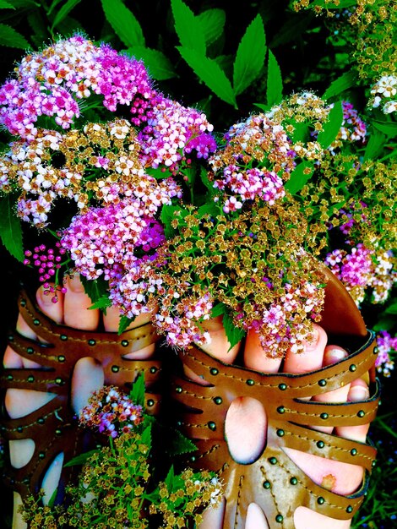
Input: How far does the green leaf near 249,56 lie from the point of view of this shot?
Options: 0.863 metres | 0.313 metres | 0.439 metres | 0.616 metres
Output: 0.439 metres
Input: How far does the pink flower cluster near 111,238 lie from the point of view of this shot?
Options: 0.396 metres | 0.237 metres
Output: 0.396 metres
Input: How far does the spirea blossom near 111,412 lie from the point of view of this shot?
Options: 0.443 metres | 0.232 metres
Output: 0.443 metres
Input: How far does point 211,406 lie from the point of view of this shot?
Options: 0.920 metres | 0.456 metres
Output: 0.456 metres
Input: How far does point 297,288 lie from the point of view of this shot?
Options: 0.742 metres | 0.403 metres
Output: 0.403 metres
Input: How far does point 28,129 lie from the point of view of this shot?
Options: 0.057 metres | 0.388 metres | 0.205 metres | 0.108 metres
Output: 0.388 metres
